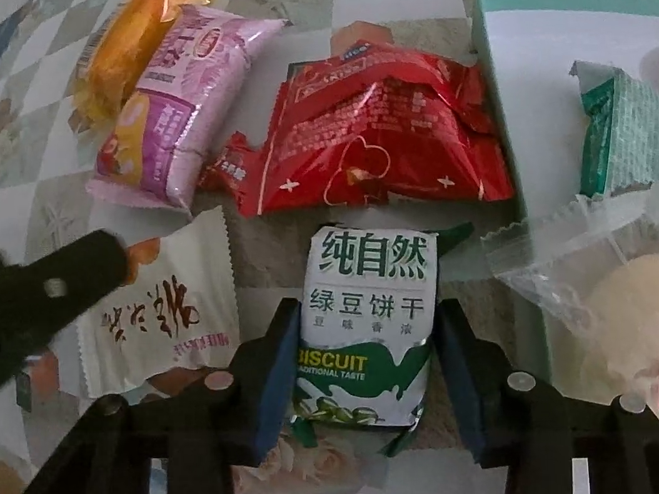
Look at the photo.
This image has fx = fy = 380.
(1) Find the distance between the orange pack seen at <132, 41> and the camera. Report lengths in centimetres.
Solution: About 15.6 cm.
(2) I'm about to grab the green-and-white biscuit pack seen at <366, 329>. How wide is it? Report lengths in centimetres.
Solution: About 3.8 cm.
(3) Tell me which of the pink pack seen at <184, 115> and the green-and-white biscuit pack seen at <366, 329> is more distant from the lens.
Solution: The pink pack.
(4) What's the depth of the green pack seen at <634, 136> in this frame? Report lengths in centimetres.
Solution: About 10.8 cm.
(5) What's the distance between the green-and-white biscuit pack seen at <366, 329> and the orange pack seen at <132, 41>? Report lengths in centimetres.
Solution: About 17.5 cm.
